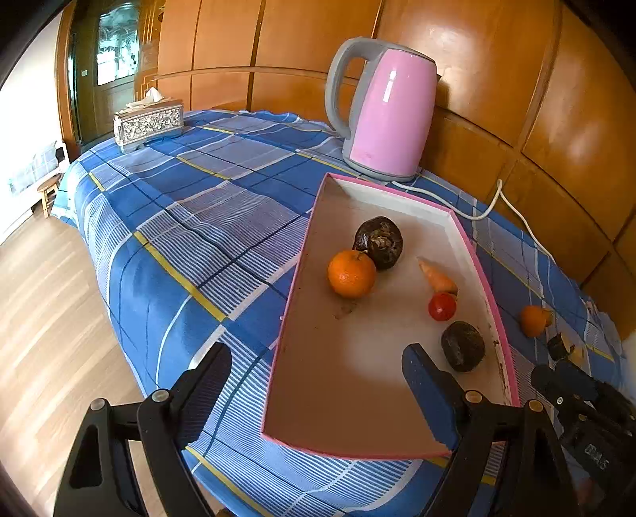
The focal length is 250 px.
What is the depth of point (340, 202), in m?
0.30
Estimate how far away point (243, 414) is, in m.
0.15
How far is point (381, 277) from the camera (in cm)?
22.5
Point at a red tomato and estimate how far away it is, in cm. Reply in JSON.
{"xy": [441, 306], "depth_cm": 18.8}
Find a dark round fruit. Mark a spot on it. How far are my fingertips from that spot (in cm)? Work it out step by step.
Where the fingertips would meet: at (315, 341), depth ≈ 13.1 cm
Dark round fruit: at (379, 241), depth ≈ 20.9 cm
Ahead = object depth - fingertip depth = 20.9 - 13.1 = 7.8 cm
Right of the fingertips ≈ 5.6 cm
Down from the fingertips ≈ -6.6 cm
Distance = sqrt(ahead^2 + right^2 + down^2) = sqrt(7.8^2 + 5.6^2 + (-6.6)^2) = 11.7 cm
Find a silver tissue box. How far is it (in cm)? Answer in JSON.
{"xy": [148, 124], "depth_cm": 37.0}
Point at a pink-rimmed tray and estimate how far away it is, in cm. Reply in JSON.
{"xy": [474, 264], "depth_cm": 23.1}
